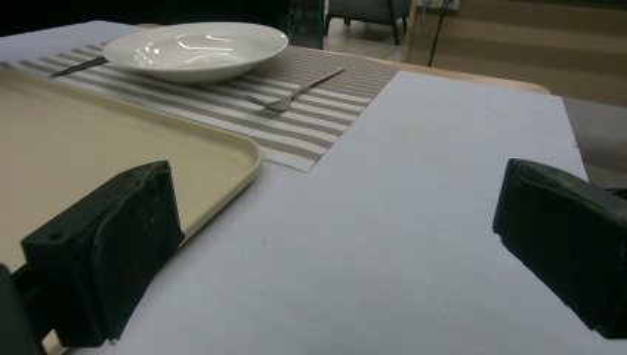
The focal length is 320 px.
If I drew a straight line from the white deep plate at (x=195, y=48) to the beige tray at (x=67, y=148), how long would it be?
approx 25.2 cm

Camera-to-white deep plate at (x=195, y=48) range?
Close to 44.8 cm.

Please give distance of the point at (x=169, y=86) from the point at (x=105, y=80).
Around 8.4 cm.

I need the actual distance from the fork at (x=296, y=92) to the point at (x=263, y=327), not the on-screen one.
~26.3 cm

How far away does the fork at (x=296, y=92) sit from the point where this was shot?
35.2 cm from the camera.

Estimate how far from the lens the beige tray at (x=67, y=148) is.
About 25.4 cm.

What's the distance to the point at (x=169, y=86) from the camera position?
Approximately 36.5 cm.

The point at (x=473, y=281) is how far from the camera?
16.3 cm from the camera.

